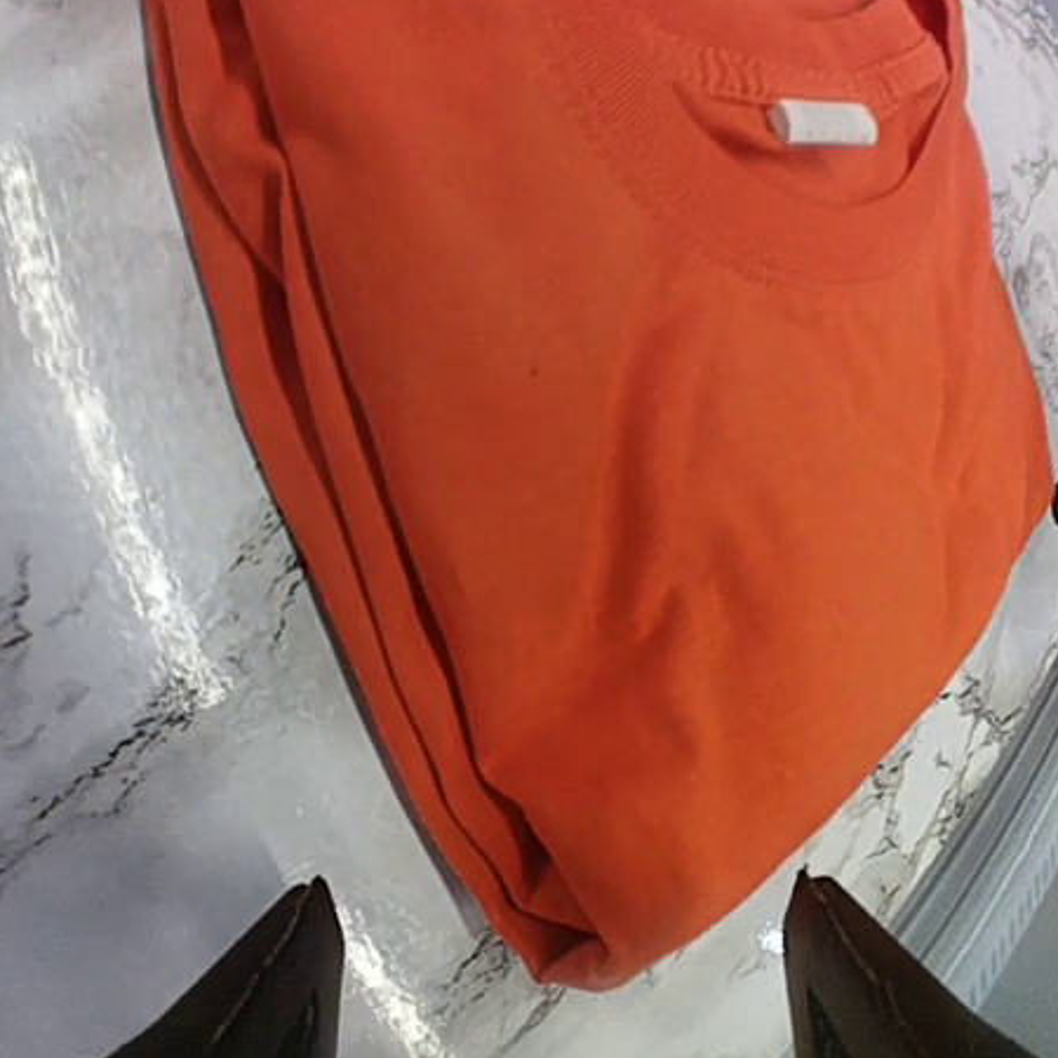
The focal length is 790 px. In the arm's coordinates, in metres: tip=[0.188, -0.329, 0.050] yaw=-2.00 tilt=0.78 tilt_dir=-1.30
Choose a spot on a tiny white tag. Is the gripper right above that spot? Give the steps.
Tiny white tag: pixel (800, 121)
Spot straight below the gripper: (429, 846)
Offset right in the image ≈ 0.072 m
Offset up in the image ≈ 0.138 m
Image right, in the arm's axes = (cos(yaw), sin(yaw)) = (cos(-2.00), sin(-2.00)) = (-0.416, -0.909)
Image up, in the arm's axes = (-sin(yaw), cos(yaw)) = (0.909, -0.416)
Move = offset right · image right + offset up · image up = 0.072 · (-0.416, -0.909) + 0.138 · (0.909, -0.416) = (0.095, -0.123) m
Goal = tip + move = (0.188, -0.329) + (0.095, -0.123) = (0.283, -0.452) m
Length of the move = √(0.095² + (-0.123)²) = 0.155 m
Lined up (within 0.02 m)? 0.155 ≥ 0.02, so no
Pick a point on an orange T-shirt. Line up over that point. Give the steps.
Orange T-shirt: pixel (643, 414)
Spot straight below the gripper: (429, 846)
Offset right in the image ≈ 0.027 m
Offset up in the image ≈ 0.070 m
Image right, in the arm's axes = (cos(yaw), sin(yaw)) = (cos(-2.00), sin(-2.00)) = (-0.416, -0.909)
Image up, in the arm's axes = (-sin(yaw), cos(yaw)) = (0.909, -0.416)
Move = offset right · image right + offset up · image up = 0.027 · (-0.416, -0.909) + 0.070 · (0.909, -0.416) = (0.052, -0.054) m
Goal = tip + move = (0.188, -0.329) + (0.052, -0.054) = (0.240, -0.383) m
Length of the move = √(0.052² + (-0.054)²) = 0.075 m
Lined up before moving (within 0.02 m)? 0.075 ≥ 0.02, so no
